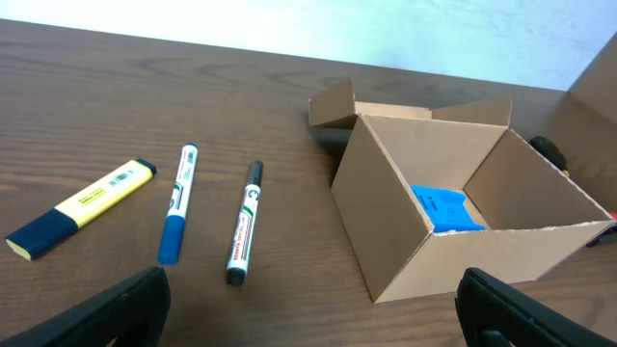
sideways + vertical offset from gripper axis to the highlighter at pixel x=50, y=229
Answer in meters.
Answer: left by 0.189m and down by 0.064m
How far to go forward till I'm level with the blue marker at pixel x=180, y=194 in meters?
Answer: 0.170m
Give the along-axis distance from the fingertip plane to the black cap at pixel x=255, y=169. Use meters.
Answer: 0.225m
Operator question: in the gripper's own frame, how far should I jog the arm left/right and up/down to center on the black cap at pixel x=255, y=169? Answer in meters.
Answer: left by 0.057m and down by 0.067m
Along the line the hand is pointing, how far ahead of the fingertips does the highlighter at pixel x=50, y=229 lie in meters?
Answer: 0.114m
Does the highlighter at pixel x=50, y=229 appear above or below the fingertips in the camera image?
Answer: above
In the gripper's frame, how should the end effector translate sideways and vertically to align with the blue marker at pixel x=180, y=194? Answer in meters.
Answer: left by 0.115m and down by 0.066m
